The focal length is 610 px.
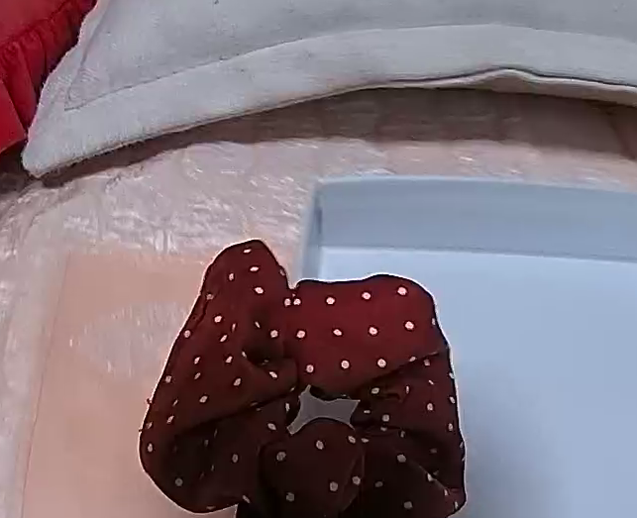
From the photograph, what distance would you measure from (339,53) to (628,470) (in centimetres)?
17.9

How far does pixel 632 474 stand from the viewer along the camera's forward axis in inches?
6.68

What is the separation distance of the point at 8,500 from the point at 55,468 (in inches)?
0.77

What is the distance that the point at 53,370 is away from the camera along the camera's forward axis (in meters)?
0.192

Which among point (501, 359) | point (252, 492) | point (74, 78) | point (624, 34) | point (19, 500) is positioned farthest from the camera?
point (74, 78)

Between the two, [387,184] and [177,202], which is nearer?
[387,184]

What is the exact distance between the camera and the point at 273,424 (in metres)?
0.108

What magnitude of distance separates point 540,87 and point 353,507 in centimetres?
18.3

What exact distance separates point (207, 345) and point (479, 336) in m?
0.118

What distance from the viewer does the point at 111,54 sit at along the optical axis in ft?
0.765

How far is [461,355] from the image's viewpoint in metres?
0.197

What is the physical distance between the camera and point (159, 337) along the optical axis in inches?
7.85

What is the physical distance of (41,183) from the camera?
0.807 ft

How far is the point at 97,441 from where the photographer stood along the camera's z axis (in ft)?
0.581

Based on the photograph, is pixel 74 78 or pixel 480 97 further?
pixel 480 97

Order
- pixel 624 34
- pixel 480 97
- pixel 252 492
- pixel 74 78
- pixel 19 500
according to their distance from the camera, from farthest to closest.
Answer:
pixel 480 97 > pixel 74 78 > pixel 624 34 > pixel 19 500 > pixel 252 492

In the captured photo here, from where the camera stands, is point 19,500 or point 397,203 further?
point 397,203

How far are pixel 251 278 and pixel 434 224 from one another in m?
0.107

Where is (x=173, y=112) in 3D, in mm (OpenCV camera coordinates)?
(-56, -60, 234)

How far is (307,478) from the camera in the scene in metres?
0.099

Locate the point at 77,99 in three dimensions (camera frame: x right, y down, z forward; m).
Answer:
(-0.098, -0.070, 0.236)

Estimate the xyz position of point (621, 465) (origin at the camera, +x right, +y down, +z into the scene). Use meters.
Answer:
(0.099, 0.062, 0.172)

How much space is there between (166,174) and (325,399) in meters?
0.153
